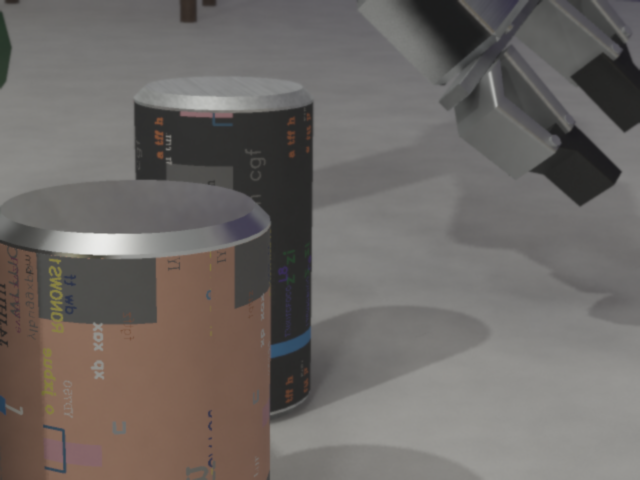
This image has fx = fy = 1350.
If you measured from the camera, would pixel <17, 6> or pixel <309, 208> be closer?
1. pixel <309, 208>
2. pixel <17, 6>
1
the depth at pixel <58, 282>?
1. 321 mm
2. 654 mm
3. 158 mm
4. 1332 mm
1
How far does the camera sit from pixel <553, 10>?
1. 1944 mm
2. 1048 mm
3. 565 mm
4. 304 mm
3
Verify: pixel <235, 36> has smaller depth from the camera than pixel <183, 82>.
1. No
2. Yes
1
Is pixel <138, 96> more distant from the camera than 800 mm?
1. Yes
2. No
2
